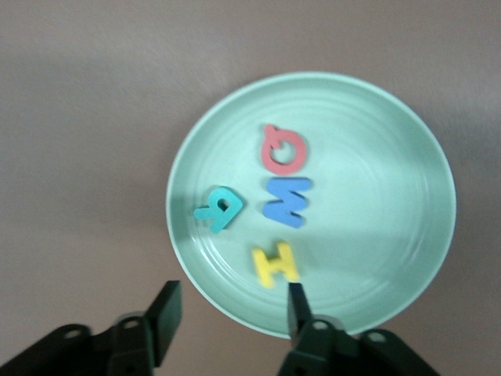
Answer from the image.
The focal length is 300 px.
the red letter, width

3.1 cm

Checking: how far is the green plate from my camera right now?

23.2 cm

